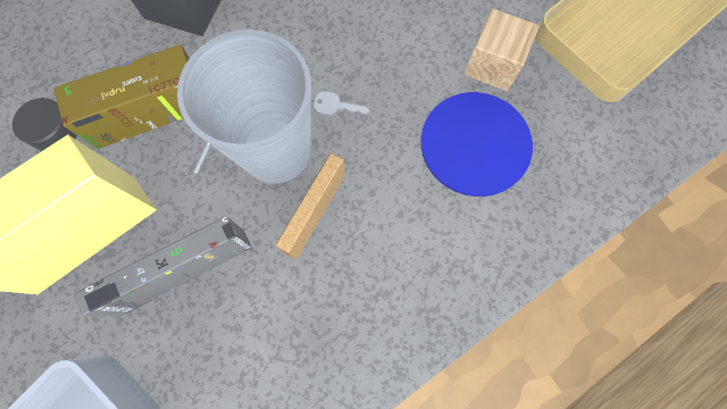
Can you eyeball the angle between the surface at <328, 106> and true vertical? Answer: Approx. 90 degrees.
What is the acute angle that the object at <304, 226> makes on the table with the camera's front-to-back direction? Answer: Approx. 28 degrees.
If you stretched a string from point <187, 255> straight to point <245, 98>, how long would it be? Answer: Approx. 0.114 m.
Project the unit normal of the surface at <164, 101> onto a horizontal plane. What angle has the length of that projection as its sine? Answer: Approx. 90 degrees.
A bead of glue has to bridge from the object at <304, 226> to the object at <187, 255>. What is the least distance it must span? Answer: Approx. 0.024 m.
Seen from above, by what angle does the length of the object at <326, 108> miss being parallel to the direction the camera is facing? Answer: Approx. 78 degrees.
